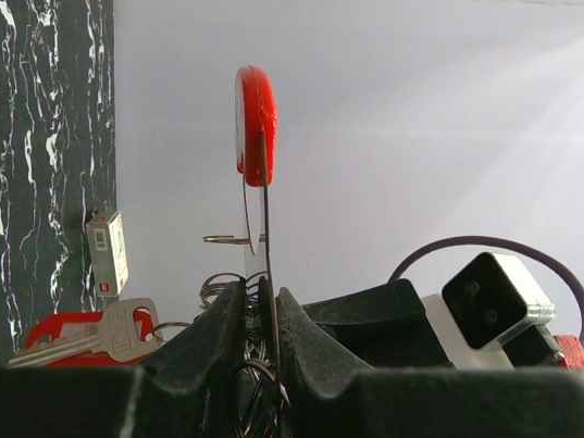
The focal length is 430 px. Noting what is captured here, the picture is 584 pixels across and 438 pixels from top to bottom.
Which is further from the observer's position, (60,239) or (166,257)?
(166,257)

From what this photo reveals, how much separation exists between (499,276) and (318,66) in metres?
0.620

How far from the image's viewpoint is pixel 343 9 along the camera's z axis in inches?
30.26

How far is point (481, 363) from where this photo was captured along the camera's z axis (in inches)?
8.80

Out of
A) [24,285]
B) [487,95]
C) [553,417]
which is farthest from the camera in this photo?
[487,95]

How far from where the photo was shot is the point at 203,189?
75.3 centimetres

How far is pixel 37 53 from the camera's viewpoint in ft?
1.399

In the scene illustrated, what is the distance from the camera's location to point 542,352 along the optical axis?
8.36 inches

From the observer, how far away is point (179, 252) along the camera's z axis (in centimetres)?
75.6

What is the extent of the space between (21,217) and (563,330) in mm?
911

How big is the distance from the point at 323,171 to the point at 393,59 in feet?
0.765

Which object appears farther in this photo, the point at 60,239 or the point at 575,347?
the point at 60,239

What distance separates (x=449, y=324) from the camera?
0.240 metres

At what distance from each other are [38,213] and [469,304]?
0.411 m

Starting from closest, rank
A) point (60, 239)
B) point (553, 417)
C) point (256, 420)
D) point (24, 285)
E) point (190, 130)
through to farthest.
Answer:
point (553, 417)
point (256, 420)
point (24, 285)
point (60, 239)
point (190, 130)

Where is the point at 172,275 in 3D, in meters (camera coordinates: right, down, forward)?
(-0.217, 0.103, 0.757)

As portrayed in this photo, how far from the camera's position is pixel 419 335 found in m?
0.226

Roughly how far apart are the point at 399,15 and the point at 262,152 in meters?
0.761

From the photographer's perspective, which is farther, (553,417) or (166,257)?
(166,257)

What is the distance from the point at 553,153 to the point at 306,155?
0.451 metres

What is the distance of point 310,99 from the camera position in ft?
2.509

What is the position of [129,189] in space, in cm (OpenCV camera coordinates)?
(-28.5, -5.2, 73.6)

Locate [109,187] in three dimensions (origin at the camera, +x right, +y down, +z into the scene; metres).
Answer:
(-0.290, -0.050, 0.660)
